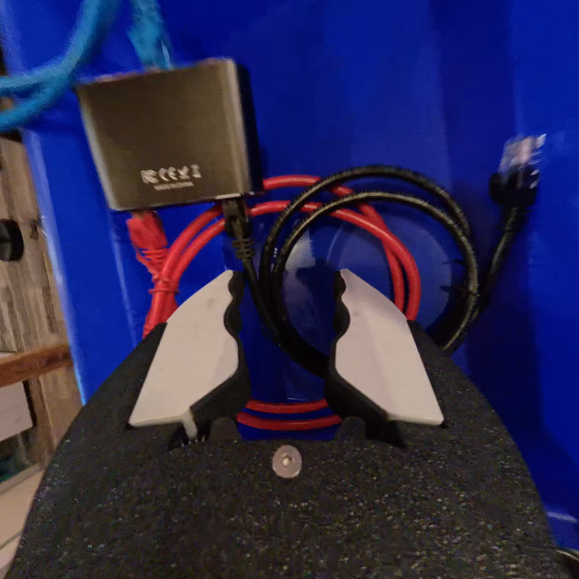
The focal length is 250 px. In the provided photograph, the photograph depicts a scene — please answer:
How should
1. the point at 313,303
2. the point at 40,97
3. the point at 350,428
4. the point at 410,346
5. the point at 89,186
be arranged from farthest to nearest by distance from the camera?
the point at 313,303
the point at 89,186
the point at 40,97
the point at 410,346
the point at 350,428

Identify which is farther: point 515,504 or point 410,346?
point 410,346

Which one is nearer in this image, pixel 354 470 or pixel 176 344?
pixel 354 470

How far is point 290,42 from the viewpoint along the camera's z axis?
0.511 ft

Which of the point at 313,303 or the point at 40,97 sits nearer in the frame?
the point at 40,97

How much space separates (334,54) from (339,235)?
0.103 meters

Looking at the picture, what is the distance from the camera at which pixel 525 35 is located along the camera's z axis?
10.5 cm

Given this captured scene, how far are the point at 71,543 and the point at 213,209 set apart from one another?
12.3cm

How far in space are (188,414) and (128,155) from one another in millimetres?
111

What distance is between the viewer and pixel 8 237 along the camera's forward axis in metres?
2.089

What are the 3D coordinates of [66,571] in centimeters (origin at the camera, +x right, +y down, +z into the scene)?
(-3.3, 4.2, 3.7)

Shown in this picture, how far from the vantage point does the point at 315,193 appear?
0.418ft

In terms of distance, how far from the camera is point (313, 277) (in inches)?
6.54

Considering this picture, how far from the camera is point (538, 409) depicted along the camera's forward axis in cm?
12.3

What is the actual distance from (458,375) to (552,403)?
88 mm

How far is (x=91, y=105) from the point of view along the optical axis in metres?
0.104

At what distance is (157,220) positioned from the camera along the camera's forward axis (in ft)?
0.417

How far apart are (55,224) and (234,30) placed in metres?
0.166

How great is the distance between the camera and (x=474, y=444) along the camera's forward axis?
0.056 m

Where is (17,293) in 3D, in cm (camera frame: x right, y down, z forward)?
(-252.5, 4.2, 231.7)

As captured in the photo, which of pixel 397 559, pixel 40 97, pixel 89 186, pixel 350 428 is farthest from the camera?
pixel 89 186

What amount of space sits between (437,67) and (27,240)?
3.052m

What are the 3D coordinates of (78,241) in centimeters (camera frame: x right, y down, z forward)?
(-10.1, -2.3, 11.9)
